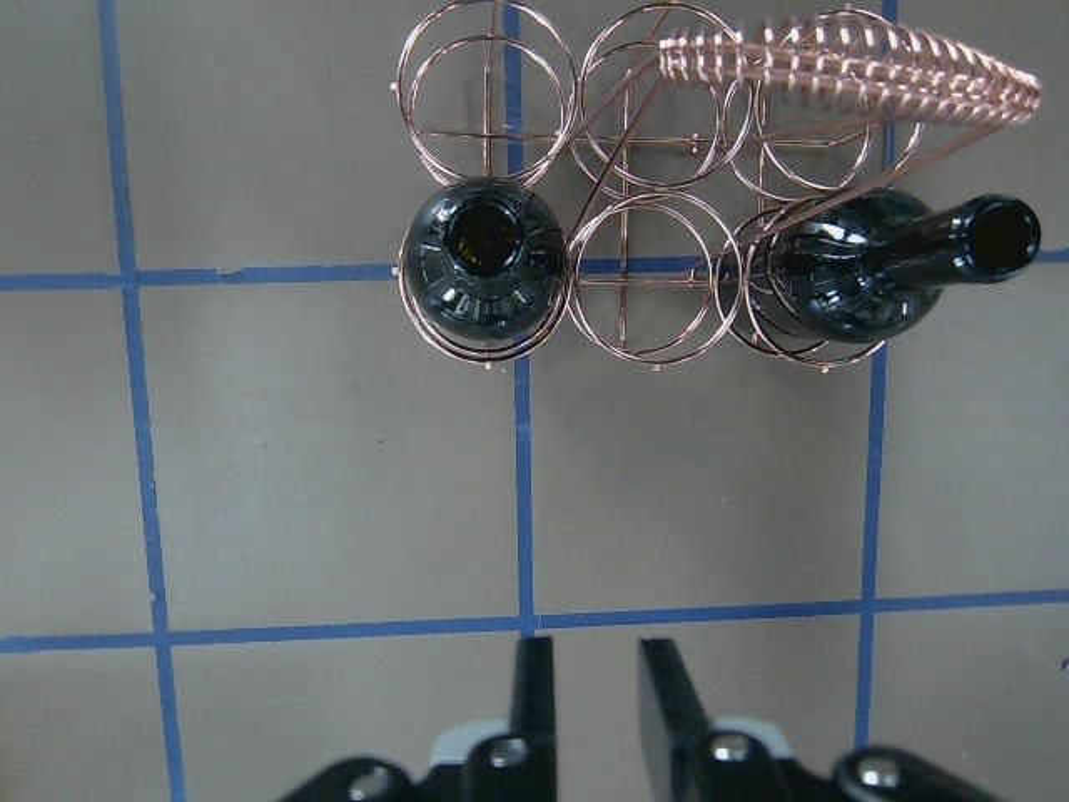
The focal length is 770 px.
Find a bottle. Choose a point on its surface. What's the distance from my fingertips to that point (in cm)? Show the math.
Where the fingertips would meet: pixel (596, 686), depth ~ 16.0 cm
Bottle: pixel (485, 251), depth ~ 24.2 cm
Ahead = object depth - fingertip depth = 24.2 - 16.0 = 8.2 cm
Right of the fingertips ~ -2.9 cm
Down from the fingertips ~ -10.5 cm
Distance = sqrt(ahead**2 + right**2 + down**2) = sqrt(8.2**2 + (-2.9)**2 + (-10.5)**2) = 13.6 cm
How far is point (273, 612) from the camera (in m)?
0.519
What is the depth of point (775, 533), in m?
0.531
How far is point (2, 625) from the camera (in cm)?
51.0
